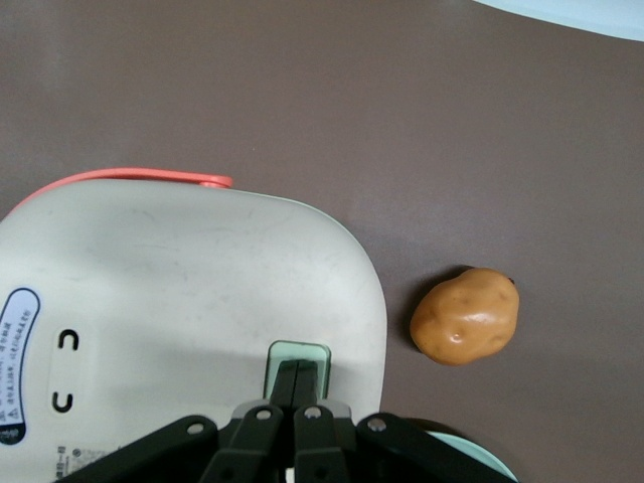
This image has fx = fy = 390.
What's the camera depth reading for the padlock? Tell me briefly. I can't spot any padlock.
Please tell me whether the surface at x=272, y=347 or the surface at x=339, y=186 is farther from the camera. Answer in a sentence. Measured from the camera, the farther of the surface at x=272, y=347 and the surface at x=339, y=186 is the surface at x=339, y=186.
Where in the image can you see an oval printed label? x=14, y=364
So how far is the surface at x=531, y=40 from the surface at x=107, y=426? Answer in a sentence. Going straight from the surface at x=531, y=40 to the surface at x=107, y=426 covers 42 centimetres.
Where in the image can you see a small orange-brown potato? x=465, y=316
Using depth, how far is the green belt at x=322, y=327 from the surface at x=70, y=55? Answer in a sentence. I don't see the green belt anywhere in the frame.
